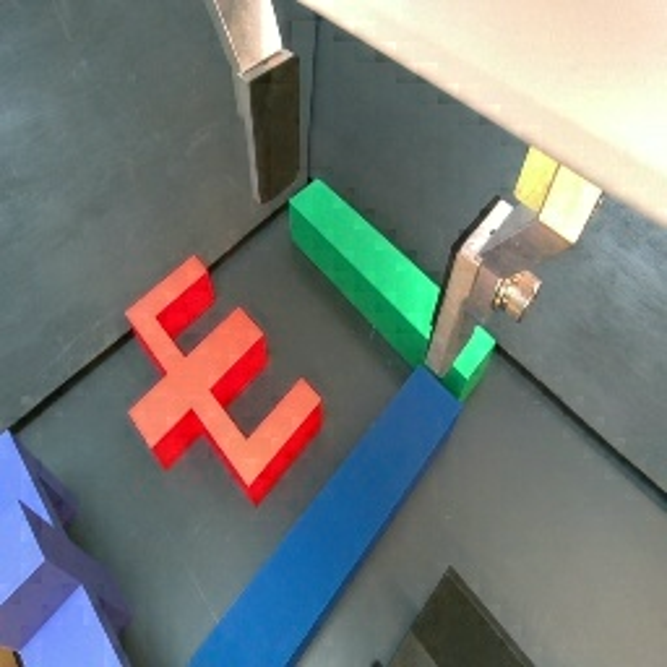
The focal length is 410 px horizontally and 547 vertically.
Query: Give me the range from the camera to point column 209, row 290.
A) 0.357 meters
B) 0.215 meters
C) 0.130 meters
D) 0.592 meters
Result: A
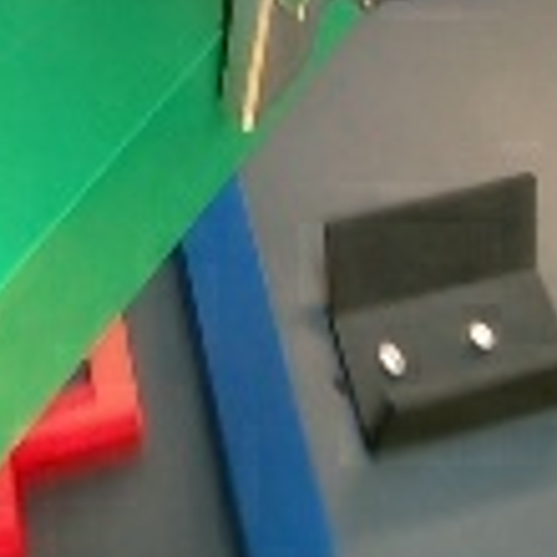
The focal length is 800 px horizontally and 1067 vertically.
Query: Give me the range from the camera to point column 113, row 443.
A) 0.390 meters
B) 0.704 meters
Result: A
